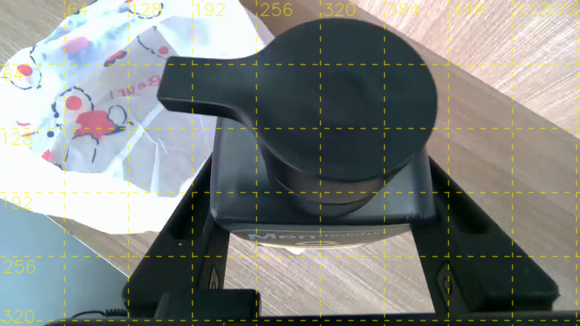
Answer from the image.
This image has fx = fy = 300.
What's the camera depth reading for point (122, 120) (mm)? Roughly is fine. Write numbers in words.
Three hundred sixty-two millimetres
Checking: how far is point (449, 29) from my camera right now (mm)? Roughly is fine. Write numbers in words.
Three hundred ninety-eight millimetres
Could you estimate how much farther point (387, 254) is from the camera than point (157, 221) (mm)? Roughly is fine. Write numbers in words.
Seventy millimetres
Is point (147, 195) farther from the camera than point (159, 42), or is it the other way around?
Point (159, 42)
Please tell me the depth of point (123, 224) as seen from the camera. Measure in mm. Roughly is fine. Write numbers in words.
Two hundred sixty-eight millimetres
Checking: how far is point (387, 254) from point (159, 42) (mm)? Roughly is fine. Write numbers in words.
Three hundred ninety-two millimetres
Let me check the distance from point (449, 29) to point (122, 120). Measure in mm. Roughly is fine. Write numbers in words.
Four hundred forty-one millimetres
